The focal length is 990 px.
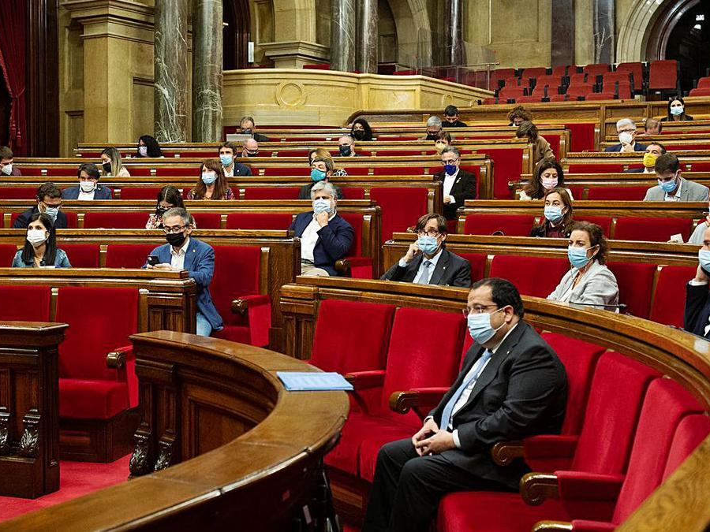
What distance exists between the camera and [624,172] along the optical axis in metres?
7.12

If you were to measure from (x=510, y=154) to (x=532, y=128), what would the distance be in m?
0.29

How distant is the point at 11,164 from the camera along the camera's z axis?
8.79 meters

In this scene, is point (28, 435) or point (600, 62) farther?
point (600, 62)

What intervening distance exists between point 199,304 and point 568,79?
39.6 ft

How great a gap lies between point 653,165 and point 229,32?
10148 mm

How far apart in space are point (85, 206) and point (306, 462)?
5046 millimetres

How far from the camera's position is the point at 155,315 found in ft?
14.3

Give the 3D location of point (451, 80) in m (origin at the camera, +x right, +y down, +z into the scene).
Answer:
(1.58, -3.04, 16.29)

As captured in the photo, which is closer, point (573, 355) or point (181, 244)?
point (573, 355)

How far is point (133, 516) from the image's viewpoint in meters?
1.44

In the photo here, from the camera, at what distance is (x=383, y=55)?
1862 centimetres

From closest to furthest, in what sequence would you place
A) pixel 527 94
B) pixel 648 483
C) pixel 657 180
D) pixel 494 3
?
pixel 648 483, pixel 657 180, pixel 527 94, pixel 494 3

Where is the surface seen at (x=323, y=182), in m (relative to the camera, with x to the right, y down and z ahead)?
(-0.19, -0.50, 5.95)

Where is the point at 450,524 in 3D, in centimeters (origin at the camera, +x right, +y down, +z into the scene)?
(25, 67, 256)

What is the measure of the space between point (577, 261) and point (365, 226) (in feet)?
6.71

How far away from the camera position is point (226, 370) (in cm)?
287

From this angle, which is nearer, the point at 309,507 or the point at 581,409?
the point at 309,507

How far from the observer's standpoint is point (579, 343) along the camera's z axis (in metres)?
2.91

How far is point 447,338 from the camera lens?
342 cm

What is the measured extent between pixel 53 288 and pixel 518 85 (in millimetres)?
12673

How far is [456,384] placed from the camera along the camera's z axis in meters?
3.04

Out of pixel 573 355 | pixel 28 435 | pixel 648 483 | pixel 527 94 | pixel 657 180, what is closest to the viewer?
pixel 648 483
